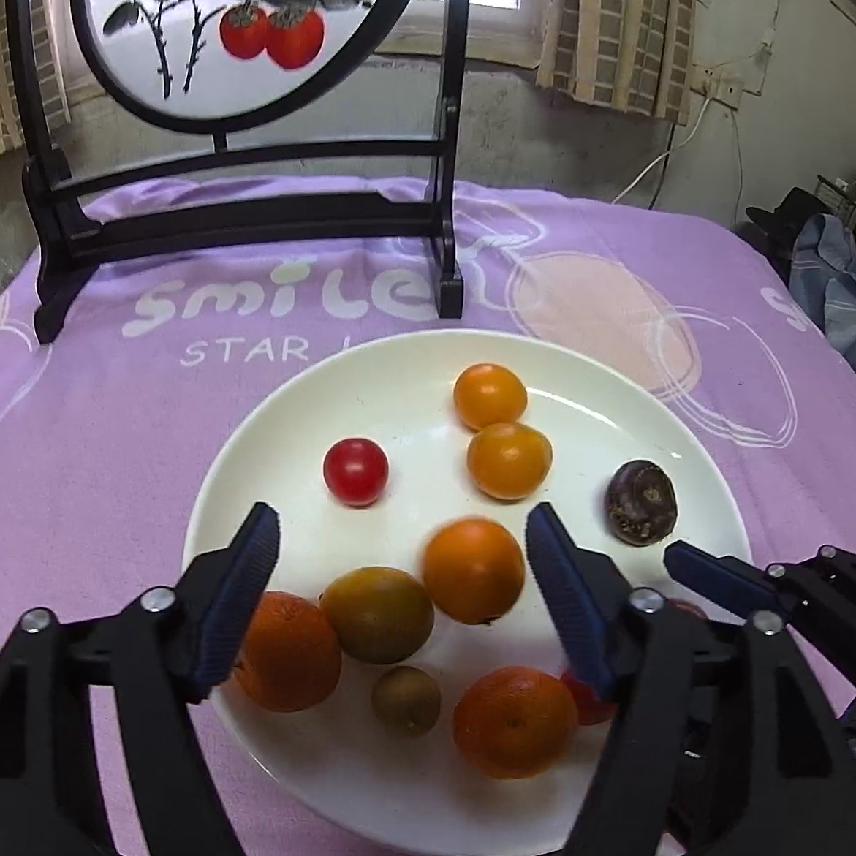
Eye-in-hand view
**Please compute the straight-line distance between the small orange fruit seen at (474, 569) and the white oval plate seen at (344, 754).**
8.8 cm

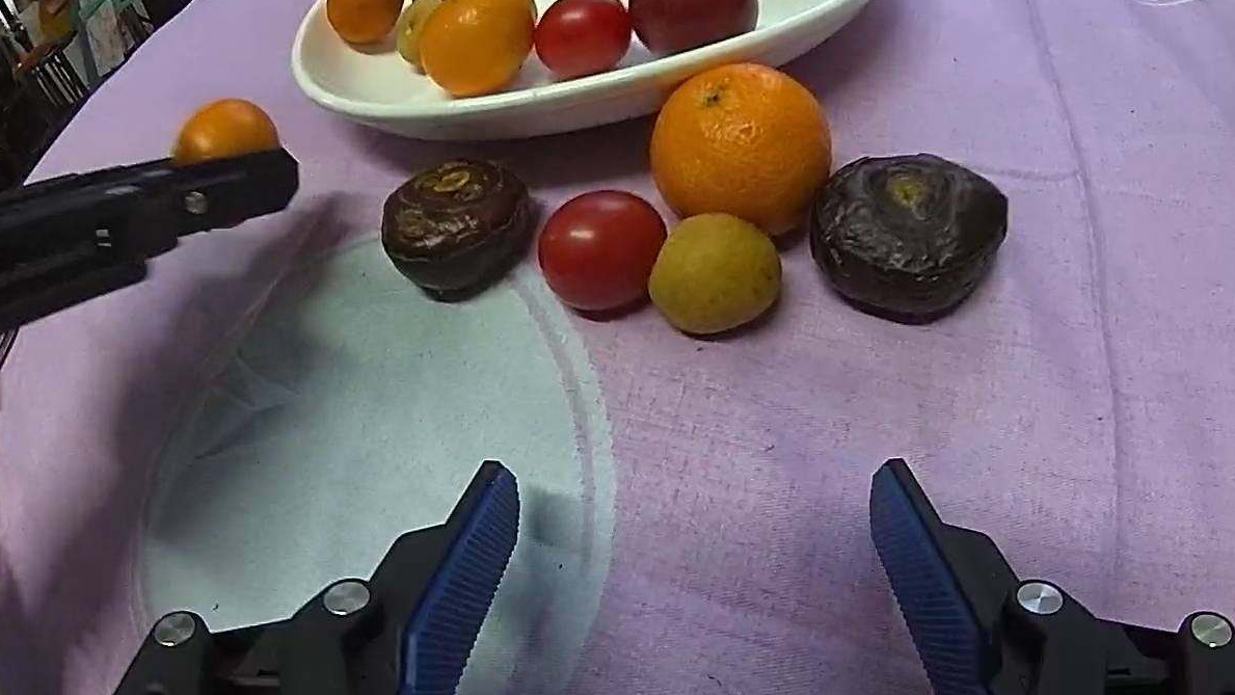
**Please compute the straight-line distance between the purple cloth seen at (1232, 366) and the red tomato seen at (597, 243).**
16.1 cm

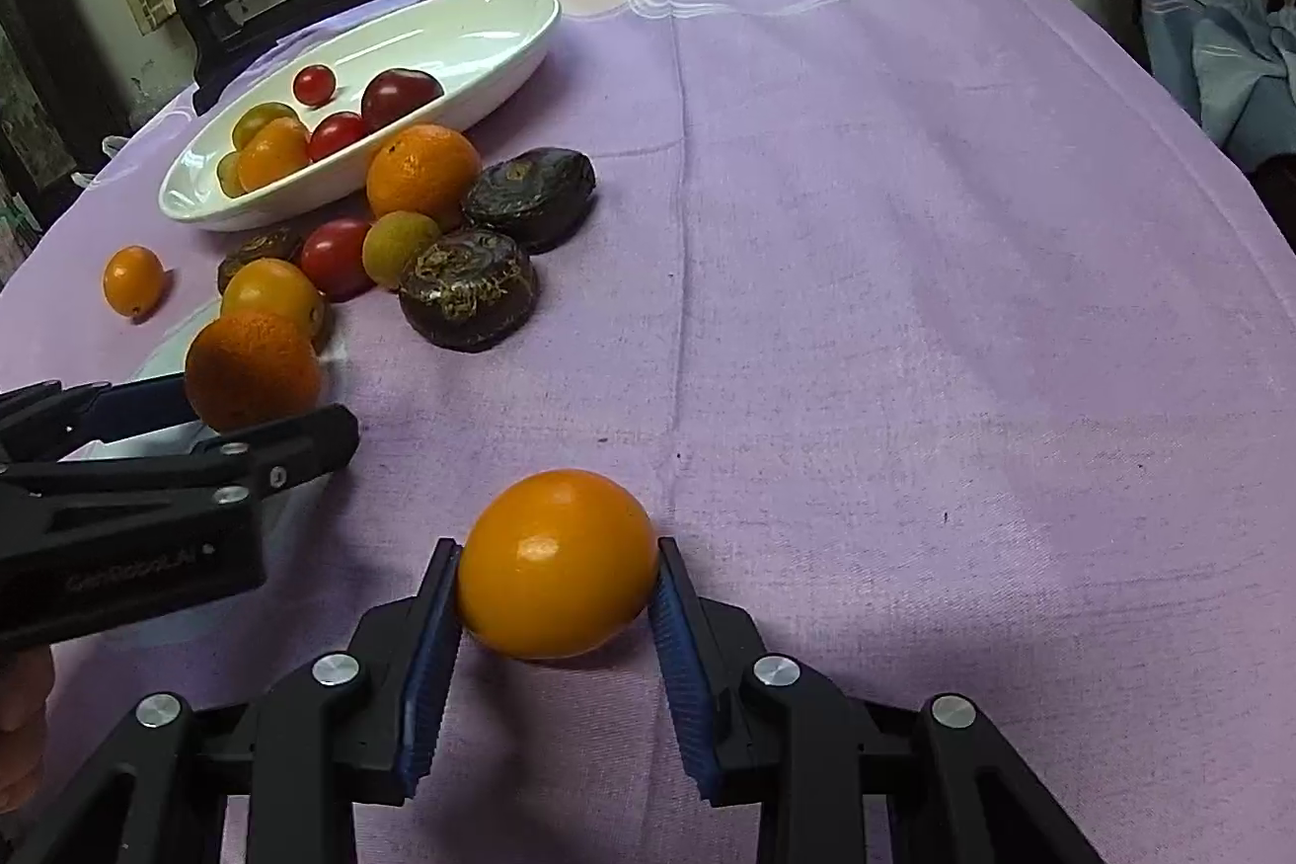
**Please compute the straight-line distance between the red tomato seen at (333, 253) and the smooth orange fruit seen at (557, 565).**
15.6 cm

